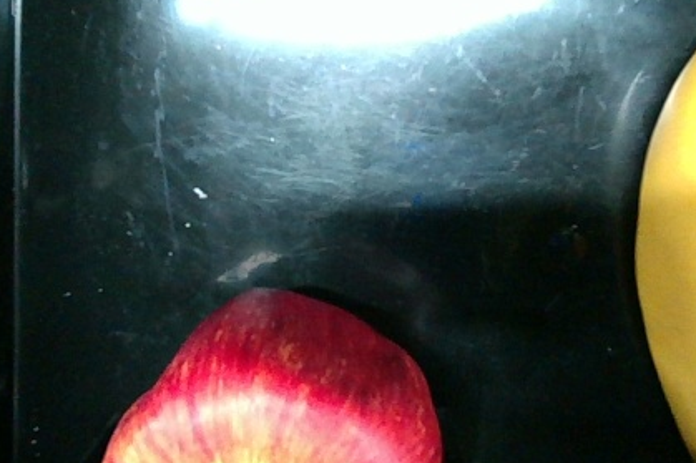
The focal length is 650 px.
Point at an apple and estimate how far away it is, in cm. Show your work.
Location: (269, 455)
Opposite edges: (112, 438), (441, 438)
Size in pixels = 441 - 112 = 329 px
True size: about 5.9 cm
Depth = focal length * true size / size in pixels = 650 * 5.9 / 329 = 11.7 cm
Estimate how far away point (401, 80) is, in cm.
15.9
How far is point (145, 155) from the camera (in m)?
0.173
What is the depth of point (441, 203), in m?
0.162
